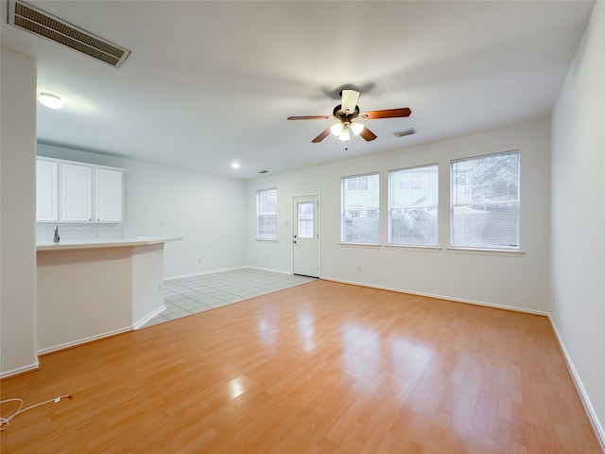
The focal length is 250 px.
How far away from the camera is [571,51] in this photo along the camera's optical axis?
2057 mm

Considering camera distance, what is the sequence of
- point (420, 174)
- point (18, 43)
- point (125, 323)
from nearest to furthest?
point (18, 43) → point (125, 323) → point (420, 174)

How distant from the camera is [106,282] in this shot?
9.28 ft

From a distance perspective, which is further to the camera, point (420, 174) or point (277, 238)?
point (277, 238)

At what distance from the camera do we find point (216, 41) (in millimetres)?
1967

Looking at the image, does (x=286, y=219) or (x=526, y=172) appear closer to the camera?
(x=526, y=172)

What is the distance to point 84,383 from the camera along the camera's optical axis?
2.01 meters

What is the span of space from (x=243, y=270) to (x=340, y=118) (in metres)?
5.49

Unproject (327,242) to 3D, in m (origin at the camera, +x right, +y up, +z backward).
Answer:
(0.60, -0.37, -5.90)

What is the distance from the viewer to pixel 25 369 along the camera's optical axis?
7.08ft

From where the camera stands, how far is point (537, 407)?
1757 millimetres

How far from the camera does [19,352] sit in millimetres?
2143

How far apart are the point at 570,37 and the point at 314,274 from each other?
5.33m

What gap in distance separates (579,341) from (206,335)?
353 cm

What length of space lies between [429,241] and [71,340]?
519 cm

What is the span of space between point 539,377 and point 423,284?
2.40 meters

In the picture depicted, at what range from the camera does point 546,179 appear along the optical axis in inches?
135

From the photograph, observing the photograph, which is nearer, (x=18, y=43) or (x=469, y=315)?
(x=18, y=43)

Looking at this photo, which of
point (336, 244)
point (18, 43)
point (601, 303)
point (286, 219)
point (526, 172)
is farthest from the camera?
point (286, 219)

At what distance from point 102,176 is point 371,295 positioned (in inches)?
219

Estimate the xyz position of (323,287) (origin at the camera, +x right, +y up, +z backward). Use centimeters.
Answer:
(45, -128, -523)

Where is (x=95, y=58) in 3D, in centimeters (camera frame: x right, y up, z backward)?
(-181, 147, -215)

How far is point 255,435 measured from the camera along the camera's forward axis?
1507 millimetres
